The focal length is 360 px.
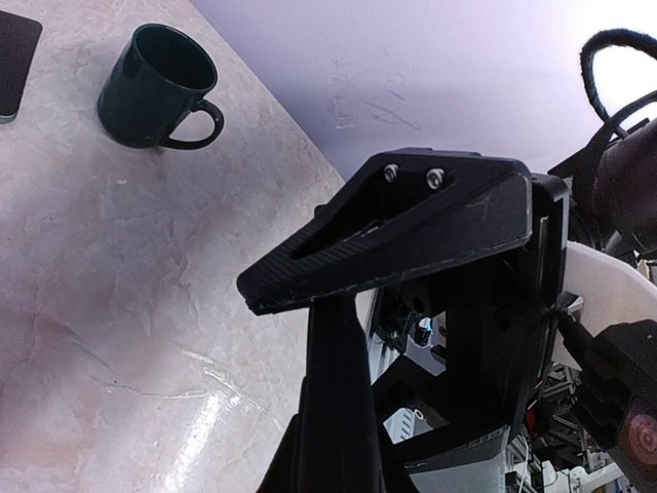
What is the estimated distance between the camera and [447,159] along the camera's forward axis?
3.68 inches

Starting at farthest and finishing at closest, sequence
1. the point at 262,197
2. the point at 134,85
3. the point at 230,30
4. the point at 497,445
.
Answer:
the point at 230,30
the point at 262,197
the point at 134,85
the point at 497,445

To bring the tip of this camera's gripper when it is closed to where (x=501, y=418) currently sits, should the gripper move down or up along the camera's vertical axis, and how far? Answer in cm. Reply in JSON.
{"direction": "down", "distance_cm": 2.0}

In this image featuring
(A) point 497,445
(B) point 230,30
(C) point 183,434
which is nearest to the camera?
(A) point 497,445

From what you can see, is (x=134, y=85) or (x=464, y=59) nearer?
(x=134, y=85)

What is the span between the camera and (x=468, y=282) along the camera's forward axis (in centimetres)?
13.2

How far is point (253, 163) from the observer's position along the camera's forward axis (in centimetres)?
43.0

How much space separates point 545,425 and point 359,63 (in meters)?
3.108

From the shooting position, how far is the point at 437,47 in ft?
1.735

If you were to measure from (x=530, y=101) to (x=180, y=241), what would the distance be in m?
0.601

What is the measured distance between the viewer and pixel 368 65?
574 millimetres

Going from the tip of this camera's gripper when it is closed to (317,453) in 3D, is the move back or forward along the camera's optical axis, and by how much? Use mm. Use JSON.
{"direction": "back", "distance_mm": 44}

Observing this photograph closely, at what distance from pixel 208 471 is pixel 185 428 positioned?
0.036 metres

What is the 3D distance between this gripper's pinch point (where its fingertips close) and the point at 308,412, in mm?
42

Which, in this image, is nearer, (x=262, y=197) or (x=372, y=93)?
(x=262, y=197)

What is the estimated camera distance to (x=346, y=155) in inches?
26.74

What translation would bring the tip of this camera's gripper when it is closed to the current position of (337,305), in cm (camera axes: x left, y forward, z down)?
(-0.1, -0.2, -3.6)

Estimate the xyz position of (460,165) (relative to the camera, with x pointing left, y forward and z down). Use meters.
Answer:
(-0.035, 0.090, -0.022)

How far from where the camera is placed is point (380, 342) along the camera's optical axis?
464 mm

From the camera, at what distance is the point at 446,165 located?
3.66 inches

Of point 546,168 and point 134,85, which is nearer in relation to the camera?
point 134,85

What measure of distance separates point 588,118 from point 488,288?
63.6 centimetres

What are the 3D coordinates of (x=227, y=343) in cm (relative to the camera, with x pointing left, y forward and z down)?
(8.4, 28.5, 7.9)

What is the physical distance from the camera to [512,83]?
0.533m

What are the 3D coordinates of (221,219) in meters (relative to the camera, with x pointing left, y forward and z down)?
(0.107, 0.345, -0.028)

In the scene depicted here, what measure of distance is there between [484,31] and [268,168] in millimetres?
425

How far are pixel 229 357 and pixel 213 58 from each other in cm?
42.8
